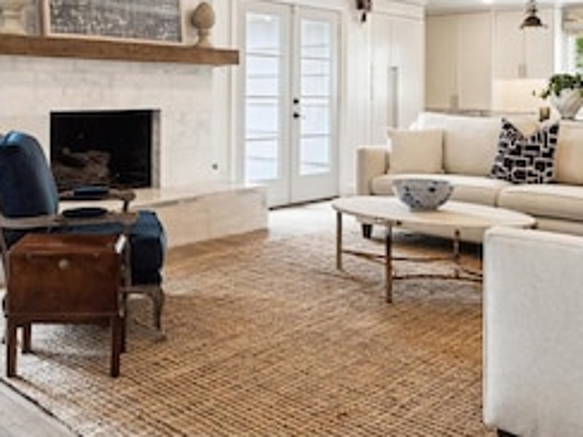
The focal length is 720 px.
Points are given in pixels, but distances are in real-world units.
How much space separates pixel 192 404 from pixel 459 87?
7.95 metres

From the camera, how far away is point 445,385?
288 centimetres

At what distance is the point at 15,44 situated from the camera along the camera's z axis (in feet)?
13.8

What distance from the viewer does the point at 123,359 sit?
300 centimetres

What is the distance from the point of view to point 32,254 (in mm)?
2740

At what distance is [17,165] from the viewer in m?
2.98

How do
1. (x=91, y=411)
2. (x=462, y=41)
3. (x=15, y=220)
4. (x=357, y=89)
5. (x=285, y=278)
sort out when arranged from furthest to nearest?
1. (x=462, y=41)
2. (x=357, y=89)
3. (x=285, y=278)
4. (x=15, y=220)
5. (x=91, y=411)

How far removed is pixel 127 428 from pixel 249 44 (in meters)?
4.66

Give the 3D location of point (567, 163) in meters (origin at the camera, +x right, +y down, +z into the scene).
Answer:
(1.93, -0.42, 5.35)

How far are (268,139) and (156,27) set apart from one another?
1.91 meters

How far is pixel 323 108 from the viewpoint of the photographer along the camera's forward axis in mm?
7407

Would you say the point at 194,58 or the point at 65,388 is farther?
the point at 194,58

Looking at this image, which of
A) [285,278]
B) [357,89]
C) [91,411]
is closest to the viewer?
[91,411]

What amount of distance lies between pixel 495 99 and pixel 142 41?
5.73 m

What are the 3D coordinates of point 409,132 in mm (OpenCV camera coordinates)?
(913, -700, 5780)

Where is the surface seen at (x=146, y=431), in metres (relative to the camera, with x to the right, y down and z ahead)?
(-0.48, 0.68, 2.42)

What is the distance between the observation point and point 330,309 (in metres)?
3.75

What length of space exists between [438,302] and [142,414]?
1.92 metres

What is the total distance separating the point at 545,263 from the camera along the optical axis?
2.07 m

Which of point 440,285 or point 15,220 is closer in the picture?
point 15,220

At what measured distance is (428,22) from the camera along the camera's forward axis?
9.91m

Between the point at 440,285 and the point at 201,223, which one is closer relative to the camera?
the point at 440,285

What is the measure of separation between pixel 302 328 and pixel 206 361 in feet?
1.95
